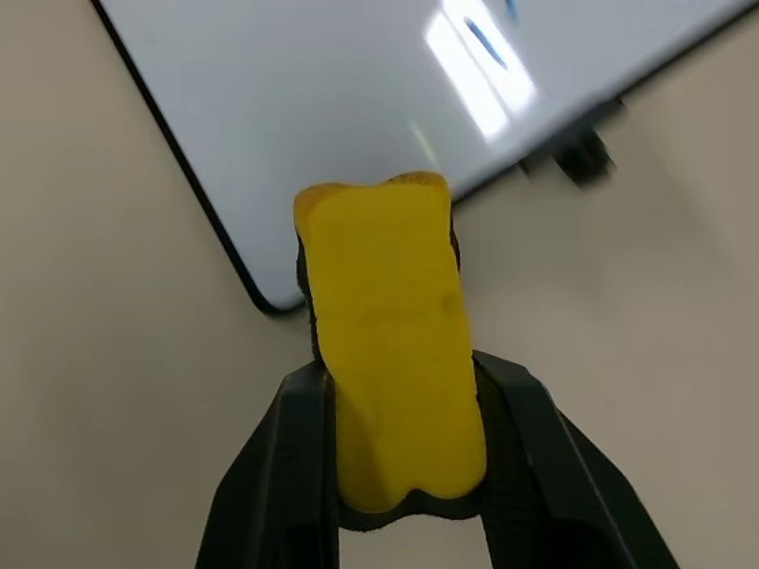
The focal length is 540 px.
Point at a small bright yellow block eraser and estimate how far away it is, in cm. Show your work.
Location: (392, 326)
Edge pixels: (322, 352), (469, 332)
Size in the image = sqrt((469 - 322)^2 + (352 - 332)^2) = 148 px
Real size: about 2.4 cm
Distance from the camera = focal length * real size / size in the image = 540 * 2.4 / 148 = 8.8 cm
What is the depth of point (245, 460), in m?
0.070
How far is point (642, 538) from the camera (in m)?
0.061
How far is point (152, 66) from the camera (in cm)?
20.5
